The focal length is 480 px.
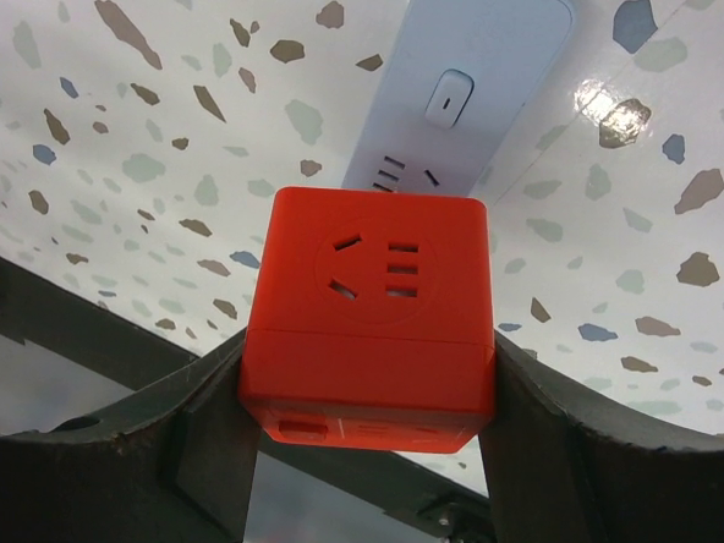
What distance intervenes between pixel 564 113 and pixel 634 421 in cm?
12.6

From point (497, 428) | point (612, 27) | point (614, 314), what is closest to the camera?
point (497, 428)

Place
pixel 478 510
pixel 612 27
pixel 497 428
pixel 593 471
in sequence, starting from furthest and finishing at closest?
pixel 478 510 → pixel 612 27 → pixel 497 428 → pixel 593 471

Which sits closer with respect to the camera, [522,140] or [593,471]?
[593,471]

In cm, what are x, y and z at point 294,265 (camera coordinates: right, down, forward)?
(-1.7, -0.1, 12.1)

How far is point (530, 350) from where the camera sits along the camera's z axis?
260 mm

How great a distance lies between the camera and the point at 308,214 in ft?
0.420

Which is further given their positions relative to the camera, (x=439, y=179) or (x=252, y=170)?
(x=252, y=170)

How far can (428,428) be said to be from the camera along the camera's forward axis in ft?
0.387

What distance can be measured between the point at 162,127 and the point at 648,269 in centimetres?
22.7

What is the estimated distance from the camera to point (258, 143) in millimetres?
215

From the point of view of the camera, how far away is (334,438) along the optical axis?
134 mm

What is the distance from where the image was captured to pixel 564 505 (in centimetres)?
7.2

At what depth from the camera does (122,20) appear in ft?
0.629

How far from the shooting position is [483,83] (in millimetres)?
141

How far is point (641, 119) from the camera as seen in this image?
161mm

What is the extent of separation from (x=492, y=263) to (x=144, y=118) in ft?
0.575

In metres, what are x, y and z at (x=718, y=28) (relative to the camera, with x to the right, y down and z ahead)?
(0.104, -0.071, 0.137)

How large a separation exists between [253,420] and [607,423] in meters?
0.085

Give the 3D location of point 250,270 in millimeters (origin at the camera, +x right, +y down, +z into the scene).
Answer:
(-65, 0, 282)

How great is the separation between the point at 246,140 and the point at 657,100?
6.34 inches

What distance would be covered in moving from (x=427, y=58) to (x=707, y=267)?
147 mm

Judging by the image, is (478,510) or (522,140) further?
(478,510)
